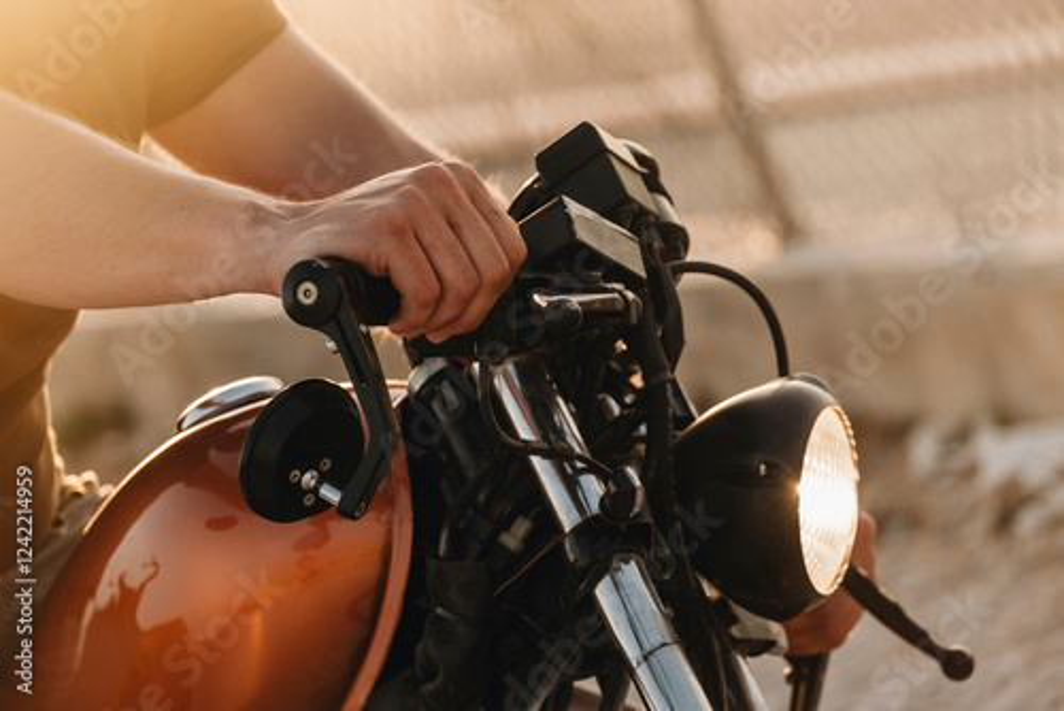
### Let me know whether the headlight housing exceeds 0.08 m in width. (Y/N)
Y

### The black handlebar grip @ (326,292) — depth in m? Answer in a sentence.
The camera sees the black handlebar grip @ (326,292) at a depth of 1.16 m.

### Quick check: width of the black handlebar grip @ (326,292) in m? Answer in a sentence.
The black handlebar grip @ (326,292) has a width of 0.04 m.

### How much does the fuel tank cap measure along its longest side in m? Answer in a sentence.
In real life, the fuel tank cap is about 0.08 m long.

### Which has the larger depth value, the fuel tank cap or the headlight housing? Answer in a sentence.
Of the fuel tank cap and the headlight housing, the more remote from the camera is the fuel tank cap.

